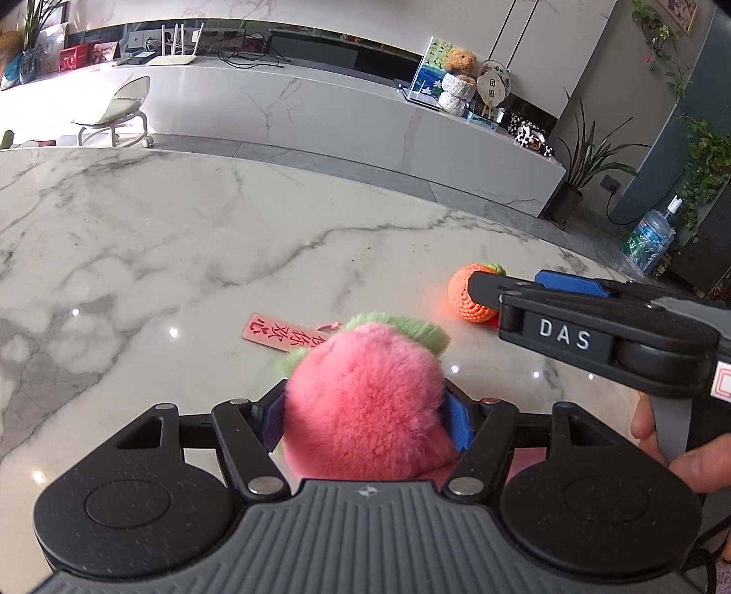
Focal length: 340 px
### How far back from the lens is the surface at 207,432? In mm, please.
86 millimetres

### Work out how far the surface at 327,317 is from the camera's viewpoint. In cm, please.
21.8 centimetres

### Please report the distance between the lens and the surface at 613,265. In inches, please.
61.8 inches

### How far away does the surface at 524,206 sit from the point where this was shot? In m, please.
1.503 metres

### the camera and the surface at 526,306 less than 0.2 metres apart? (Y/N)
Y

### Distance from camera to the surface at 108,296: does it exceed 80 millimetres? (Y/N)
Y

